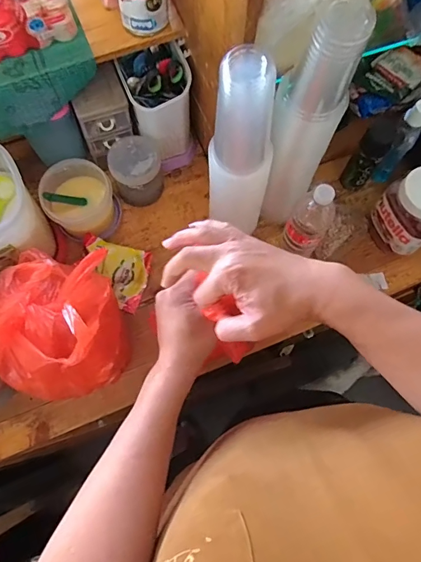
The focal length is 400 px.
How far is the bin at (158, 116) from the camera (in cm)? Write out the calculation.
Opposite edges: (146, 49), (187, 165)
Actual span ≈ 22.5 cm
Span in the image = sqrt((187 - 146)^2 + (165 - 49)^2) = 123 px
Distance from the camera = focal length * actual span / span in the image = 400 * 22.5 / 123 = 73.2 cm
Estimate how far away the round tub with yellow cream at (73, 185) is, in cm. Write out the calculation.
Opposite edges: (78, 158), (78, 237)
Actual span ≈ 14.1 cm
Span in the image = 237 - 158 = 79 px
Distance from the camera = focal length * actual span / span in the image = 400 * 14.1 / 79 = 71.4 cm
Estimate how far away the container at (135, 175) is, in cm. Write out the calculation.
Opposite edges: (135, 135), (135, 206)
Actual span ≈ 13.0 cm
Span in the image = 206 - 135 = 71 px
Distance from the camera = focal length * actual span / span in the image = 400 * 13.0 / 71 = 73.2 cm
